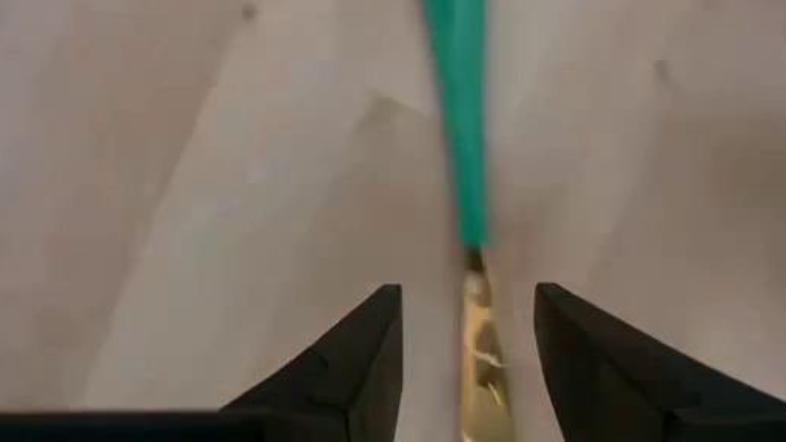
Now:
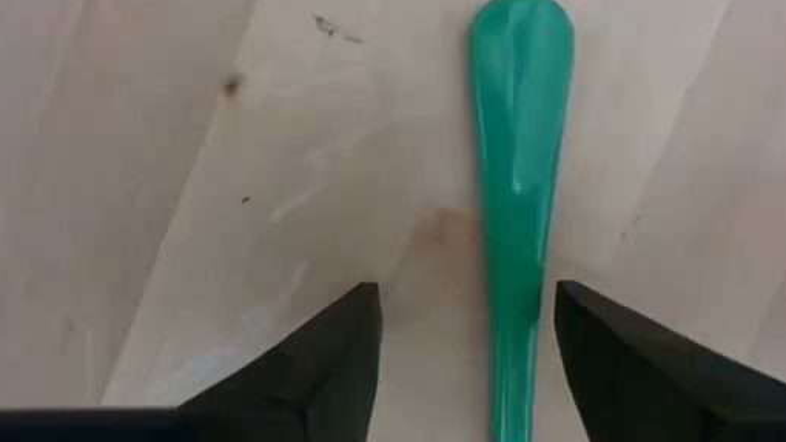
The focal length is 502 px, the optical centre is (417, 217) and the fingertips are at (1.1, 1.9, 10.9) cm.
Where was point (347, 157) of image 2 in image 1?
[331, 63]
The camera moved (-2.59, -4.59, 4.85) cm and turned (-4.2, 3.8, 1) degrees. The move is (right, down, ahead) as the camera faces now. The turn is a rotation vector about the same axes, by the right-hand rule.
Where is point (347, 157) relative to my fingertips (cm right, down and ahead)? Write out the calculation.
In image 1: (331, 63)
Lens distortion: small
With the camera's turn undone = (331, 63) rotated by (4.2, -3.8, -1) degrees = (290, 21)
Shift in y = 21 - 157 = -136 px
Pixels from centre = 21 - 217 = -196 px
Depth = (focal length * move down - pixels from centre * move ahead) / shift = (502 * (-4.59) - (-196) * 4.85) / (-136) = (-2304.18 - (-950.6)) / (-136) = -1353.58 / (-136) = 10.0 cm
Right of the camera = (x - centre x) * depth / focal length = (347 - 417) * 10.0 / 502 = -1.4 cm
Down from the camera = (y - centre y) * depth / focal length = (157 - 217) * 10.0 / 502 = -1.2 cm
Offset = (right, down, depth) - fingertips = (-1.4, -1.2, 10.0) - (1.1, 1.9, 10.9) = (-2.5, -3.1, -0.9) cm
Would closing now pinch that exact spot? no
